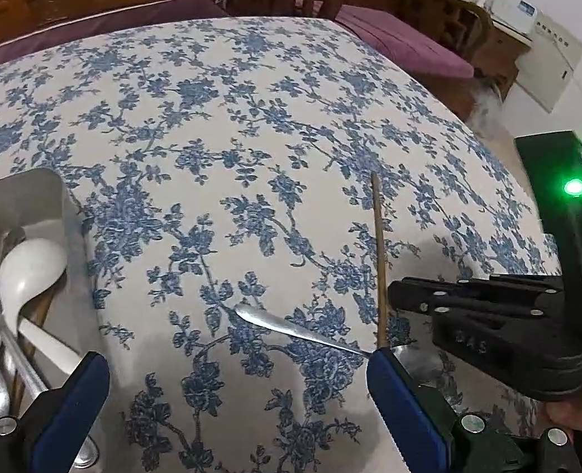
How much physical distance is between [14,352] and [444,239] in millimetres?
347

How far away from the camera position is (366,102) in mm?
418

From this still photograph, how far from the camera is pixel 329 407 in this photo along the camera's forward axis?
0.622 ft

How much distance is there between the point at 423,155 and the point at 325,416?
303 mm

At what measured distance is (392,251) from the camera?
0.273m

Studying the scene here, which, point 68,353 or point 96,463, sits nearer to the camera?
point 96,463

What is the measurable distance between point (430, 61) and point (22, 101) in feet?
3.427

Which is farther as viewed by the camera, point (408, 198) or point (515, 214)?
point (515, 214)

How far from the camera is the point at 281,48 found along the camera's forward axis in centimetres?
48.1

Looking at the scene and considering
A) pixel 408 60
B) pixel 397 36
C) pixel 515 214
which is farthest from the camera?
pixel 397 36

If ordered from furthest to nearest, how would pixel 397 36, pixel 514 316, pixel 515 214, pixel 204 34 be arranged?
1. pixel 397 36
2. pixel 204 34
3. pixel 515 214
4. pixel 514 316

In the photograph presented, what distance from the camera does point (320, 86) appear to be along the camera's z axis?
421 mm

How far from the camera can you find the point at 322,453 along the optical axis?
0.562 ft

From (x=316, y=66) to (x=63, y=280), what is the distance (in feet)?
1.406

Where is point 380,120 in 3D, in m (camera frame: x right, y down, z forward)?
(0.112, -0.141, 0.395)

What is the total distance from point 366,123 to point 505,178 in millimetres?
210

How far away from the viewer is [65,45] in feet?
1.390

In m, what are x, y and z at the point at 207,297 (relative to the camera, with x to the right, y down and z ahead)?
(-0.054, 0.040, 0.217)

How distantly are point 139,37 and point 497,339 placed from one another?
59.3cm

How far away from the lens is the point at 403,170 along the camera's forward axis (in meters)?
0.343

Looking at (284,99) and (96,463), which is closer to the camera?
(96,463)

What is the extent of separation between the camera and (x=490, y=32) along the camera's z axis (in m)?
0.918

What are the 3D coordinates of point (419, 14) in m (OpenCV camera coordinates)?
(0.580, -0.937, 1.164)
